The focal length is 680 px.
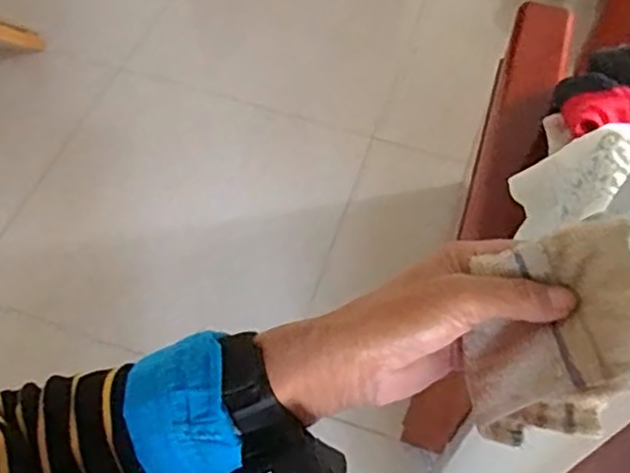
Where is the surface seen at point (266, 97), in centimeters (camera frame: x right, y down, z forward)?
(-14.2, -40.7, 201.4)

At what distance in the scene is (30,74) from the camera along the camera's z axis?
1887 mm

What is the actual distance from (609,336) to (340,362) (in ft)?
0.419

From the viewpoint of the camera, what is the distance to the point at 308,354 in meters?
0.331

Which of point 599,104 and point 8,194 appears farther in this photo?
point 8,194

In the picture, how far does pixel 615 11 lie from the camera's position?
1719 mm

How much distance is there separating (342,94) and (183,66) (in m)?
0.475

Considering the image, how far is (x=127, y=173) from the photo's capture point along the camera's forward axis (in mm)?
1800

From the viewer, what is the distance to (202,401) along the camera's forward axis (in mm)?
332

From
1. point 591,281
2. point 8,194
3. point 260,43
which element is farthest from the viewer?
point 260,43

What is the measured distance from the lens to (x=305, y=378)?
13.20 inches

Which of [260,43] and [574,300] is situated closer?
[574,300]

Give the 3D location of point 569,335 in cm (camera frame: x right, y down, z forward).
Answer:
(12.4, 4.8, 33.3)

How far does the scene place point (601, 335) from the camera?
0.324 m

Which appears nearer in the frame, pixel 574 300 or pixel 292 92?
pixel 574 300

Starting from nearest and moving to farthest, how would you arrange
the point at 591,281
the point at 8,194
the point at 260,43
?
the point at 591,281, the point at 8,194, the point at 260,43

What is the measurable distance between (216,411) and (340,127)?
1675 millimetres

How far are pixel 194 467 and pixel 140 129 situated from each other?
164.8 cm

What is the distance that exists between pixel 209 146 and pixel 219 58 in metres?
0.340

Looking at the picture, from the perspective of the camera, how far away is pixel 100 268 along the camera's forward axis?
1.691 meters

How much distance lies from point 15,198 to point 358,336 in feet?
5.252

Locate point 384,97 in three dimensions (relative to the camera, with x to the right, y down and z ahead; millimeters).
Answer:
(203, -403, 1989)

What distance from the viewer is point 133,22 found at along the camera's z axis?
2.012m
